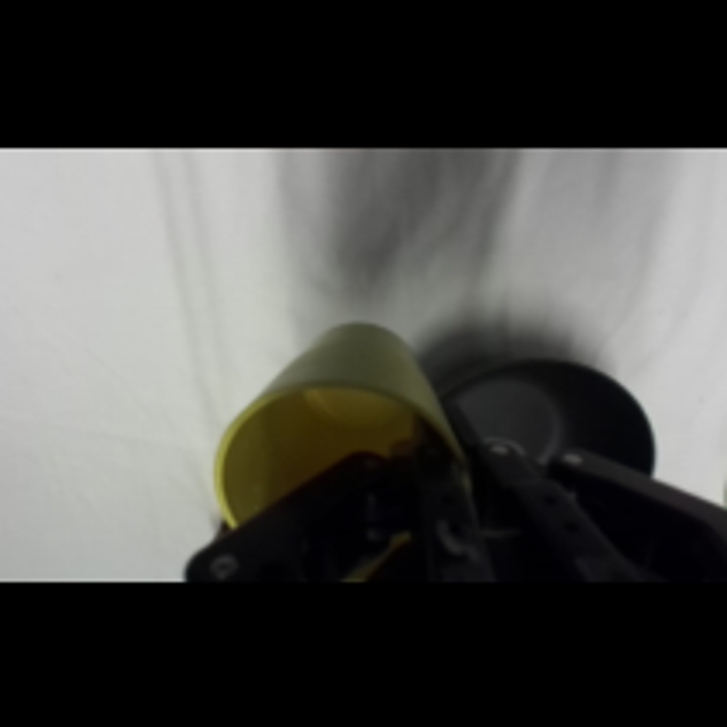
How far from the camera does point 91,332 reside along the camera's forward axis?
327 millimetres

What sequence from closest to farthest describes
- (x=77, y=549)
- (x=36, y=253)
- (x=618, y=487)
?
(x=618, y=487) < (x=36, y=253) < (x=77, y=549)

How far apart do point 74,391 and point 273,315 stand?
7.21 inches

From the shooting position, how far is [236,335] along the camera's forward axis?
322 mm

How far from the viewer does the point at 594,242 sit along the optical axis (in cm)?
28.6

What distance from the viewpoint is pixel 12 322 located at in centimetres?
32.7

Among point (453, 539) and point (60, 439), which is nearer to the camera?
point (453, 539)

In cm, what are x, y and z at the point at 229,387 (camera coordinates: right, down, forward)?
(-10.8, 2.0, 33.8)

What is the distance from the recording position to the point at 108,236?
0.986ft

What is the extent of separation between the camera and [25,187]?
29.1 centimetres

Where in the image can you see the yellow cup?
(329, 418)

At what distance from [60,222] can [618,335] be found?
412 millimetres

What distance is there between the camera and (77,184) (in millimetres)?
289

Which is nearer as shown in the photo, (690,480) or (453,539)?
(453,539)

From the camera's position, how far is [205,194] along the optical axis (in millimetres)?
287

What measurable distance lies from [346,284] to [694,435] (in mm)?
308

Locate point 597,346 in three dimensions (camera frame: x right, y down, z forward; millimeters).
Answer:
(177, -13, 312)

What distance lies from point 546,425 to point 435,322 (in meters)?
0.124

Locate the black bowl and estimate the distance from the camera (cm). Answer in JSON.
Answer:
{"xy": [559, 418], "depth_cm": 32.6}
